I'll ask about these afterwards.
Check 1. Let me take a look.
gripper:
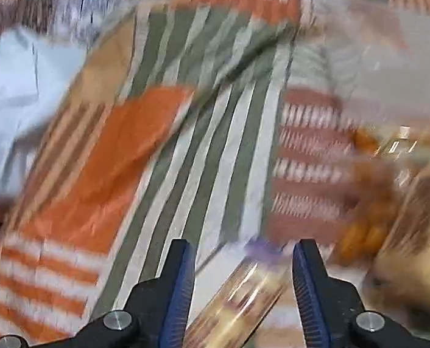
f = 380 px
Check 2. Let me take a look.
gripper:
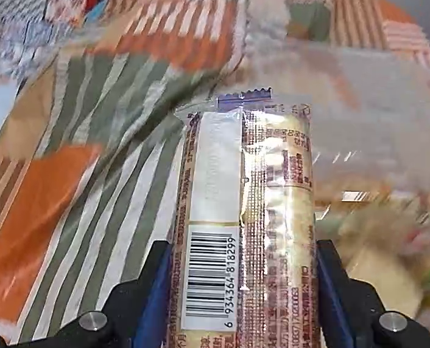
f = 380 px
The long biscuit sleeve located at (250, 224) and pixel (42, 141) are 13.0 inches apart.
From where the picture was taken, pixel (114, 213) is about 10.9 inches away.
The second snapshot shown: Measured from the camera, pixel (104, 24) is 22.2 inches away.
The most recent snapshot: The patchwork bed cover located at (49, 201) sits 11.2 inches from the camera.
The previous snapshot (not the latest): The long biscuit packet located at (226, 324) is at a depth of 6.9 inches.
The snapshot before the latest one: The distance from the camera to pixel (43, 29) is 30.9 inches.
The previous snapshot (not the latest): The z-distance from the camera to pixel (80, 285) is 9.0 inches.
